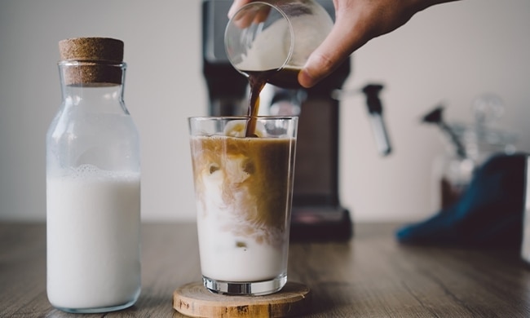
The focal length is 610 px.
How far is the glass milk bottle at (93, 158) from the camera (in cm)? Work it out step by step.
Edge pixels: (93, 37), (93, 313)
Physical size ~ 32.1 cm
Apparent size = 313 - 37 = 276 px
Distance = focal length * physical size / apparent size = 610 * 32.1 / 276 = 70.9 cm
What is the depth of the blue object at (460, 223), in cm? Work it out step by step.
Edge pixels: (396, 231), (522, 231)
Physical size ~ 27.0 cm
Apparent size = 522 - 396 = 126 px
Distance = focal length * physical size / apparent size = 610 * 27.0 / 126 = 130.7 cm
